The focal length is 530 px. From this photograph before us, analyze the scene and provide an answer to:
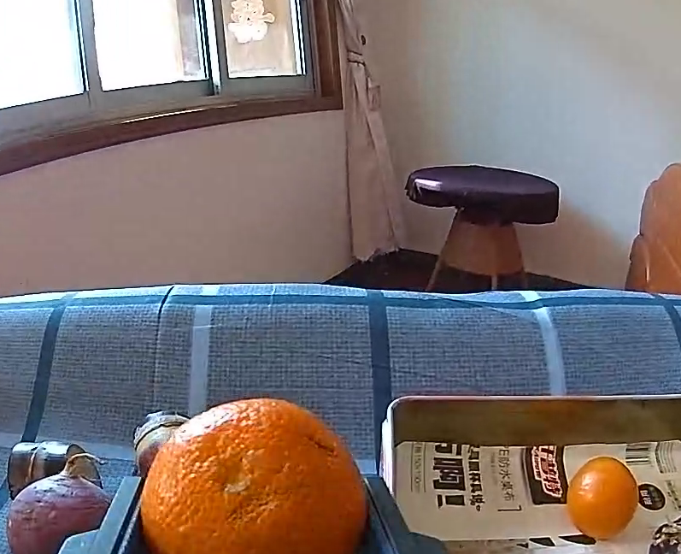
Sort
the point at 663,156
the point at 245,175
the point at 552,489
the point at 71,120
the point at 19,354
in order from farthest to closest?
the point at 663,156, the point at 245,175, the point at 71,120, the point at 19,354, the point at 552,489

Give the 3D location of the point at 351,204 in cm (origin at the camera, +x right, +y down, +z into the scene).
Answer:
(5.5, -32.9, 238.5)

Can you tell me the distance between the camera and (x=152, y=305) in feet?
1.03

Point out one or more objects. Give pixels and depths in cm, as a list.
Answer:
- dark-topped round stool (483, 198): 183.0 cm
- large dimpled orange (252, 504): 8.5 cm
- small orange fruit (601, 498): 19.9 cm

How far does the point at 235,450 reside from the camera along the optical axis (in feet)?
0.30

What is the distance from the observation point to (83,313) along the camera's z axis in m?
0.31

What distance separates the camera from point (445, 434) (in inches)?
9.92

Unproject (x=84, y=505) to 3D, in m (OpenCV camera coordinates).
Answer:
(-0.098, 0.088, 0.172)

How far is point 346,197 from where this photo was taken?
238.4 cm

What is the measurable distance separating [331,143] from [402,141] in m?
0.43

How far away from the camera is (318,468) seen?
0.307ft

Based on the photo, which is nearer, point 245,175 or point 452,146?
point 245,175

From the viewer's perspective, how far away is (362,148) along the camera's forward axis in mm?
2295

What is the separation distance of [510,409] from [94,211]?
4.172 feet

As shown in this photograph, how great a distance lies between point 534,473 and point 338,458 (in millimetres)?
191

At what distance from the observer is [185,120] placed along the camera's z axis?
58.91 inches

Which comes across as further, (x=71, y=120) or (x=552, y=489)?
(x=71, y=120)

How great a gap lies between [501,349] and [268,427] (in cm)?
22.5
